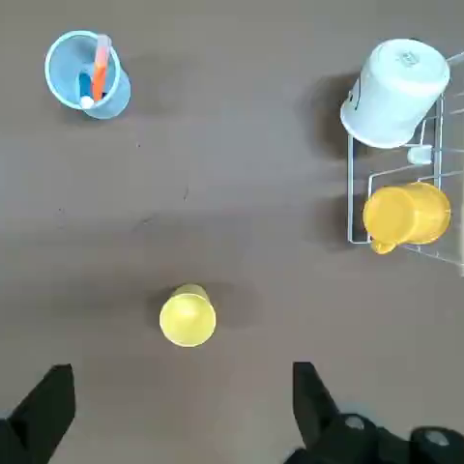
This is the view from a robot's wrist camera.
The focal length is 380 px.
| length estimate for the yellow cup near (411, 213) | 10 cm |
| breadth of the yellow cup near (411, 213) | 7 cm |
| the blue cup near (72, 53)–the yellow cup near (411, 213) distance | 45 cm |
